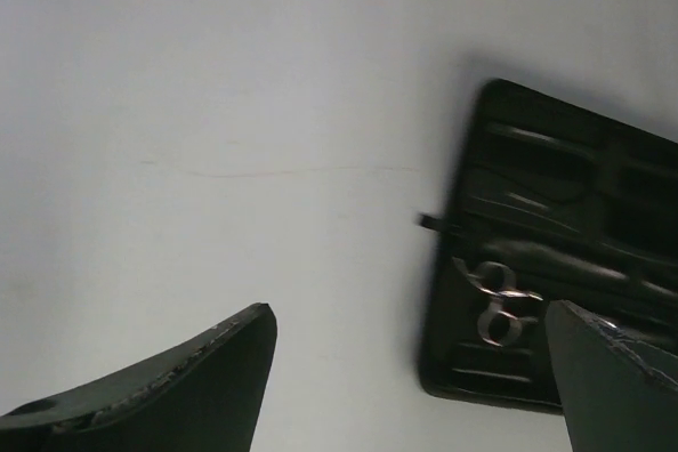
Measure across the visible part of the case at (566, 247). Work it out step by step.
Real size ≈ 20.7 cm
Opposite edges: (529, 408), (598, 116)
Size in pixels = √((598 − 529)² + (408 − 116)²) = 300 px
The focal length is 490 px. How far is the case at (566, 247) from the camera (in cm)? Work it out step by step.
Distance from the camera = focal length × real size / size in pixels = 490 × 20.7 / 300 = 33.8 cm
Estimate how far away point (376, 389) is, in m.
0.32
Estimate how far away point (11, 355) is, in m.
0.26
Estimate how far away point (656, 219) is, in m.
0.37
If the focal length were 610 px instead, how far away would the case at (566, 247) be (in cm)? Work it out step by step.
Distance from the camera = focal length × real size / size in pixels = 610 × 20.7 / 300 = 42.1 cm
